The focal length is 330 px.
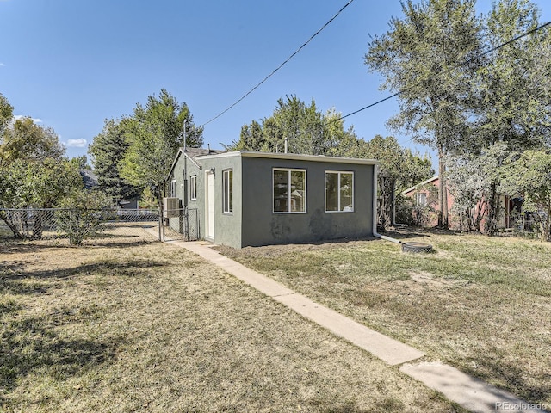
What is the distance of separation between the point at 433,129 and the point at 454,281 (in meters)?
11.0

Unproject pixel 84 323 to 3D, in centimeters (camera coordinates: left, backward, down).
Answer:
(229, -397, 141)

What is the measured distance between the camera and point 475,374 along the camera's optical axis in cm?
286

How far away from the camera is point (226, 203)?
10195mm

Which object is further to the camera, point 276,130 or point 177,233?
point 276,130

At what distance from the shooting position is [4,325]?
3.89 metres

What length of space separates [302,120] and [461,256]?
77.7 ft

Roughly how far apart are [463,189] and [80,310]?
1434 centimetres

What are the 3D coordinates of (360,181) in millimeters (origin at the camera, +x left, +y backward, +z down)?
(-2962, -11555, -857)

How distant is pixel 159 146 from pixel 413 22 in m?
15.5

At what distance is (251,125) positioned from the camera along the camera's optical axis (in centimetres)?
4125

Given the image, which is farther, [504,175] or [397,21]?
[397,21]

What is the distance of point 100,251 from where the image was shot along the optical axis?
29.9 feet

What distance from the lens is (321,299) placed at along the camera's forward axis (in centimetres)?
498

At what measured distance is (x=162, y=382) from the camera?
2.73m

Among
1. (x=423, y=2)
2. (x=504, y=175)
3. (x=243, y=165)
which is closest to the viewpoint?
(x=243, y=165)

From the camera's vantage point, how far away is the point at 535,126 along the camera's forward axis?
13.4 metres

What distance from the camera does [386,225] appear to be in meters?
15.7

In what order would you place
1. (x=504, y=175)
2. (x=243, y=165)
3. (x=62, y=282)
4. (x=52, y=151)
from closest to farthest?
(x=62, y=282), (x=243, y=165), (x=504, y=175), (x=52, y=151)

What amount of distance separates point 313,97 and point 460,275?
26077mm

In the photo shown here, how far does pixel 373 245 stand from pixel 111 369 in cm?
848

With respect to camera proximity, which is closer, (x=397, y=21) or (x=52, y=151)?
(x=397, y=21)

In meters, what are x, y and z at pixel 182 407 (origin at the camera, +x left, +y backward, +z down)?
(0.67, -2.40, 1.46)
